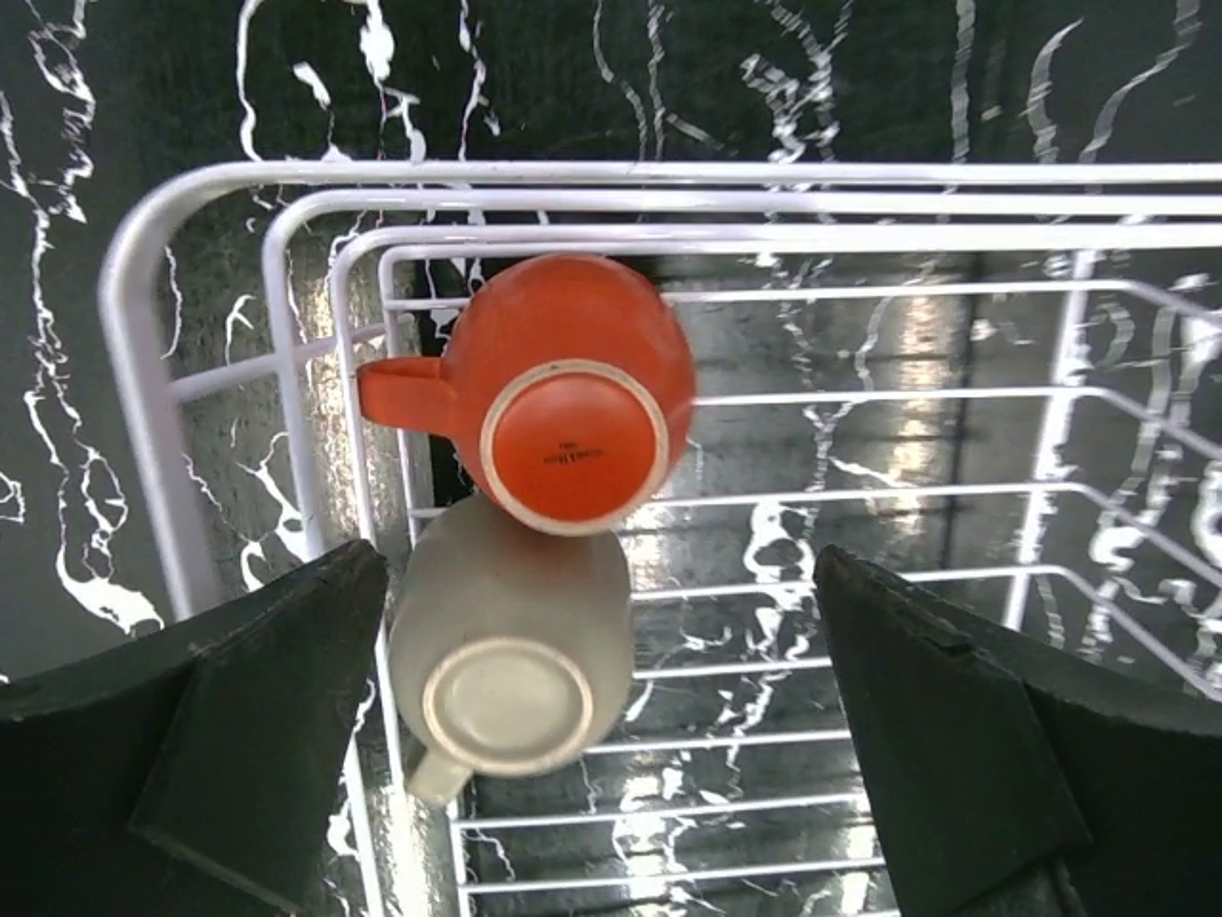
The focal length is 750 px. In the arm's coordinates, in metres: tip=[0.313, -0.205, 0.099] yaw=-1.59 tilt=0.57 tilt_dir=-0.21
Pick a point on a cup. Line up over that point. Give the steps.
Cup: pixel (510, 629)
Where the gripper would land: (599, 544)
Gap right in the image ≈ -0.020 m
Gap up in the image ≈ -0.022 m
Image right, in the arm's axes = (cos(yaw), sin(yaw)) = (cos(-1.59), sin(-1.59)) = (-0.019, -1.000)
Image up, in the arm's axes = (-sin(yaw), cos(yaw)) = (1.000, -0.019)
Move = gap right × image right + gap up × image up = -0.020 × (-0.019, -1.000) + (-0.022) × (1.000, -0.019) = (-0.022, 0.020) m
Goal = tip + move = (0.313, -0.205) + (-0.022, 0.020) = (0.291, -0.185) m
Distance to move = √((-0.022)² + 0.020²) = 0.030 m
Already lined up (within 0.02 m)? 0.030 ≥ 0.02, so no
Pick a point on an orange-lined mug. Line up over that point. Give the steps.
Orange-lined mug: pixel (562, 386)
Where the gripper would land: (599, 544)
Gap right in the image ≈ -0.008 m
Gap up in the image ≈ 0.035 m
Image right, in the arm's axes = (cos(yaw), sin(yaw)) = (cos(-1.59), sin(-1.59)) = (-0.019, -1.000)
Image up, in the arm's axes = (-sin(yaw), cos(yaw)) = (1.000, -0.019)
Move = gap right × image right + gap up × image up = -0.008 × (-0.019, -1.000) + 0.035 × (1.000, -0.019) = (0.035, 0.007) m
Goal = tip + move = (0.313, -0.205) + (0.035, 0.007) = (0.348, -0.198) m
Distance to move = √(0.035² + 0.007²) = 0.036 m
Already lined up (within 0.02 m)? 0.036 ≥ 0.02, so no
